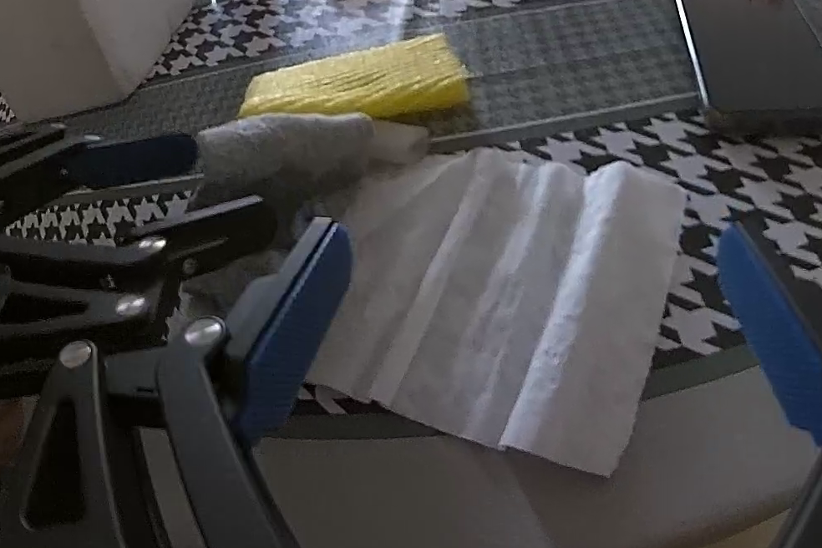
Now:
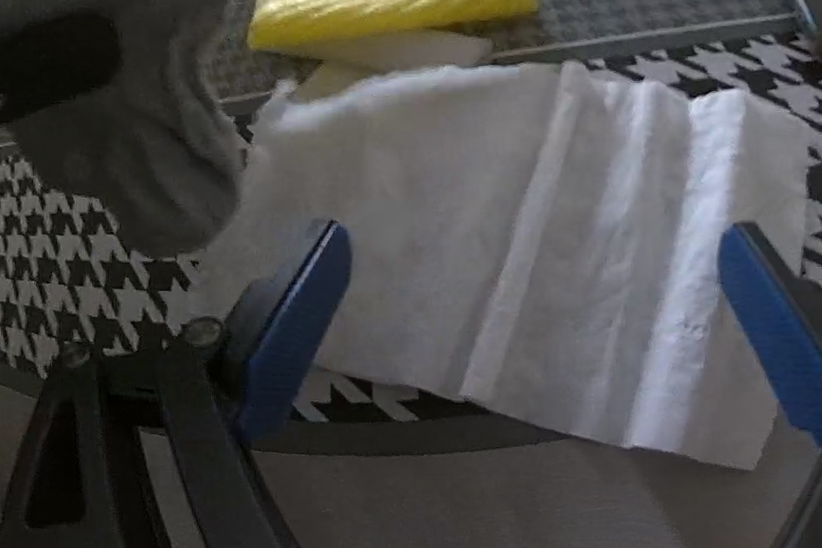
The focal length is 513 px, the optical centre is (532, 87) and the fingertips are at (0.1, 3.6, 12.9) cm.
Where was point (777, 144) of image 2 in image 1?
[654, 208]
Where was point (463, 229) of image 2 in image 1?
[383, 279]
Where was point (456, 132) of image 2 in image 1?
[385, 206]
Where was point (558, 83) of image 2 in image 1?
[474, 166]
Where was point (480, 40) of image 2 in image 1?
[418, 128]
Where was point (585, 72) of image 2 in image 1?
[499, 154]
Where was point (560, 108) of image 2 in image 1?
[471, 187]
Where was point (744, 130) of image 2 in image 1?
[619, 198]
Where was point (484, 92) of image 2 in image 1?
[412, 174]
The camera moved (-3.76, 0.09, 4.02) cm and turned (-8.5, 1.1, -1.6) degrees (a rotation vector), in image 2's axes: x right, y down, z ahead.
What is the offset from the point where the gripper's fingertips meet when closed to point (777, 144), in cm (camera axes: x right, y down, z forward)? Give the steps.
Match in image 1: (654, 208)
Lens distortion: too large to triangulate
Depth ≈ 15.1 cm
Right of the camera ≈ 7.9 cm
Down from the camera ≈ 1.8 cm
Offset = (right, down, depth) - fingertips = (7.9, 1.8, 15.1) - (0.1, 3.6, 12.9) = (7.8, -1.8, 2.2) cm
Between the fingers? no
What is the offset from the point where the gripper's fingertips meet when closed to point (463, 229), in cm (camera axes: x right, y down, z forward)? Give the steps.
Match in image 1: (383, 279)
Lens distortion: too large to triangulate
Depth ≈ 14.1 cm
Right of the camera = (x - centre x) × depth / focal length = (463 - 532) × 14.1 / 513 = -1.9 cm
Down from the camera = (y - centre y) × depth / focal length = (229 - 87) × 14.1 / 513 = 3.9 cm
Offset = (right, down, depth) - fingertips = (-1.9, 3.9, 14.1) - (0.1, 3.6, 12.9) = (-2.0, 0.3, 1.2) cm
Between the fingers? maybe
